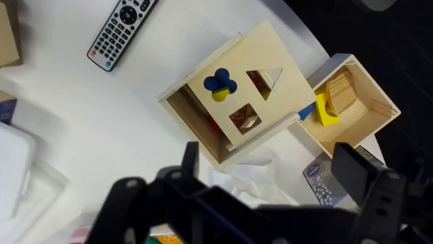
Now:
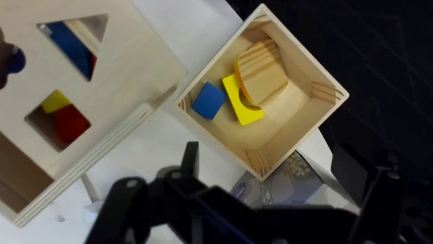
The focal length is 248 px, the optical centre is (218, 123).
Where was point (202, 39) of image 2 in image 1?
[301, 67]
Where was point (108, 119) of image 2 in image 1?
[271, 120]
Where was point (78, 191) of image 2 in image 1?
[206, 160]
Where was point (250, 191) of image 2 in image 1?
[324, 168]
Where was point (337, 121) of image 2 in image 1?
hidden
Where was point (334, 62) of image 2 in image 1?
[375, 69]
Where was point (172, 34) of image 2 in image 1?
hidden
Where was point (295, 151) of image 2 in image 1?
[360, 145]
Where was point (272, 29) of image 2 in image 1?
[353, 67]
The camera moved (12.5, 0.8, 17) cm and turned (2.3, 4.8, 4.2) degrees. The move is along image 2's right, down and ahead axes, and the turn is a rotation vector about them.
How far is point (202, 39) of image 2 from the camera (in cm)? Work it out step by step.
Match in image 1: (301, 67)
Lens distortion: small
With the camera's turn undone = (301, 67) rotated by (-2.3, -4.8, -4.2) degrees = (274, 74)
Shift in x = 274 − 202 = 72 px
Pixels from centre = 274 − 218 = 56 px
Depth = (focal length × move right − pixels from centre × move ahead) / shift = (248 × 12.5 − 56 × 17) / 72 = (3100 − 952) / 72 = 2148 / 72 = 29.8 cm
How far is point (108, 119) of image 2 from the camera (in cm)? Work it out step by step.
Match in image 1: (271, 120)
Lens distortion: small
With the camera's turn undone = (271, 120) rotated by (-2.3, -4.8, -4.2) degrees = (250, 127)
Shift in x = 250 − 108 = 142 px
Pixels from centre = 250 − 218 = 32 px
Depth = (focal length × move right − pixels from centre × move ahead) / shift = (248 × 12.5 − 32 × 17) / 142 = (3100 − 544) / 142 = 2556 / 142 = 18.0 cm
